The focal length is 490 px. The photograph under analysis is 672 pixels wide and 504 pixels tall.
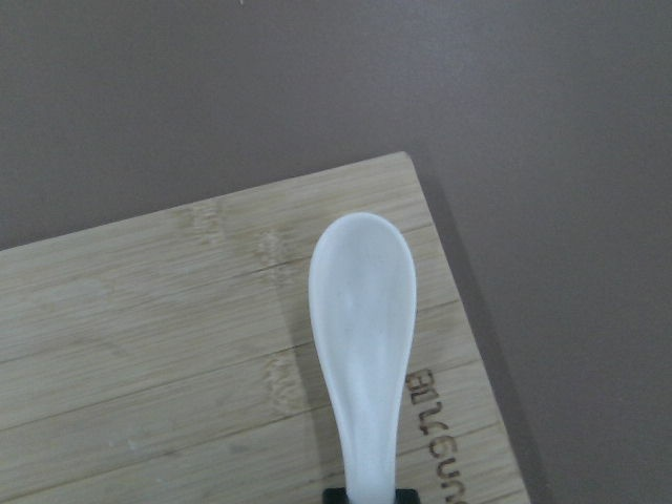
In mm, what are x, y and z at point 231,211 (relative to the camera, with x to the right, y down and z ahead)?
(-40, -17, 186)

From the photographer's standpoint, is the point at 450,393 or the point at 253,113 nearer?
the point at 450,393

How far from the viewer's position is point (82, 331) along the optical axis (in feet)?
0.562

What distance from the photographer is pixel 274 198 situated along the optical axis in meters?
0.188

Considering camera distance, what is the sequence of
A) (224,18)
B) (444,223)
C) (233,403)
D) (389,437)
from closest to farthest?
(389,437) → (233,403) → (444,223) → (224,18)

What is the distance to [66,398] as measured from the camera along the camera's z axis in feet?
0.542

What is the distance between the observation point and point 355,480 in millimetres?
142

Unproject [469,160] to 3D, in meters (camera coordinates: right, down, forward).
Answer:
(0.058, -0.041, 0.212)

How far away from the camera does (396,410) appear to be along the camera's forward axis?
0.151m

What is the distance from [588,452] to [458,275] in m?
0.081

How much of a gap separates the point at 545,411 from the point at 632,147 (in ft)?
0.407

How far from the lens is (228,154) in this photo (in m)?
0.208

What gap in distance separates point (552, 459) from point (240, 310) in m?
0.128

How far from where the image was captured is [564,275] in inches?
7.89

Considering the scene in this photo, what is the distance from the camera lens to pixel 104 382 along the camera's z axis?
0.167 m

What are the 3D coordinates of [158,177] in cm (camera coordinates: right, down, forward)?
(-7.4, -3.2, 20.3)

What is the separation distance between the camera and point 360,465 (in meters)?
0.143

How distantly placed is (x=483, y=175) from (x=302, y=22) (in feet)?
0.360

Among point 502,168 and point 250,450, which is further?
point 502,168

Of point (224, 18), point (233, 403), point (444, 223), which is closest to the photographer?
point (233, 403)

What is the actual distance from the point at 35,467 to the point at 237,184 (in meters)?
0.123

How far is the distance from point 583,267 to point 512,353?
4.8 cm

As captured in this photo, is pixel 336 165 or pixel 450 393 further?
pixel 336 165
